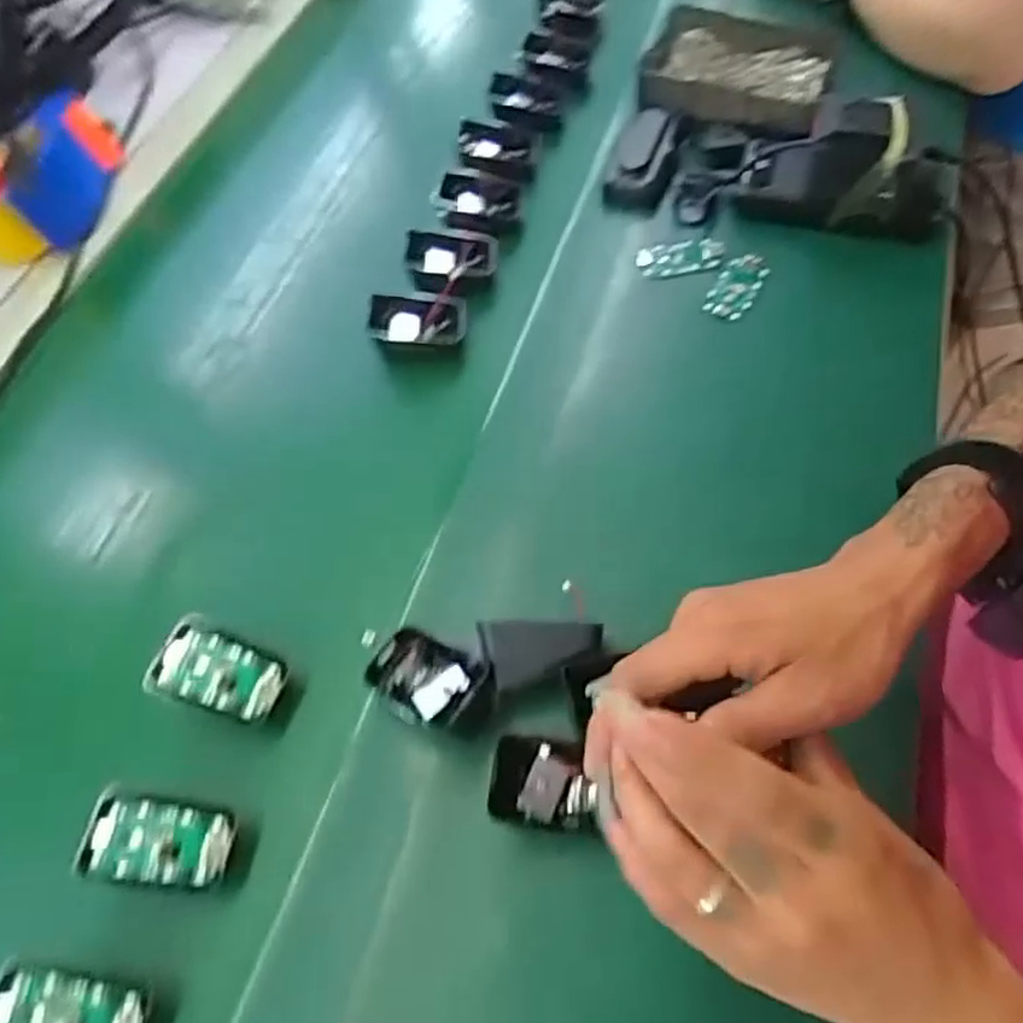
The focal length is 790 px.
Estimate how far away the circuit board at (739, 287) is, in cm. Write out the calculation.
Opposite edges: (753, 253), (720, 320)
Real size ≈ 5.7 cm
Size in the image = sqrt((753 - 720)^2 + (320 - 253)^2) = 75 px
Depth = focal length * real size / size in the image = 790 * 5.7 / 75 = 60.0 cm
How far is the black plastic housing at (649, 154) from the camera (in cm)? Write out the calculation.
Opposite edges: (662, 109), (624, 211)
Real size ≈ 9.0 cm
Size in the image = sqrt((662 - 624)^2 + (211 - 109)^2) = 109 px
Depth = focal length * real size / size in the image = 790 * 9.0 / 109 = 65.2 cm
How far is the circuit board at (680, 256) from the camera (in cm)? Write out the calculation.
Opposite edges: (634, 264), (726, 253)
Real size ≈ 7.2 cm
Size in the image = sqrt((726 - 634)^2 + (264 - 253)^2) = 93 px
Depth = focal length * real size / size in the image = 790 * 7.2 / 93 = 61.2 cm
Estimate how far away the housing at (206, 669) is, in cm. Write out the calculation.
Opposite edges: (159, 647), (278, 703)
Real size ≈ 7.5 cm
Size in the image = sqrt((278 - 159)^2 + (703 - 647)^2) = 132 px
Depth = focal length * real size / size in the image = 790 * 7.5 / 132 = 44.9 cm
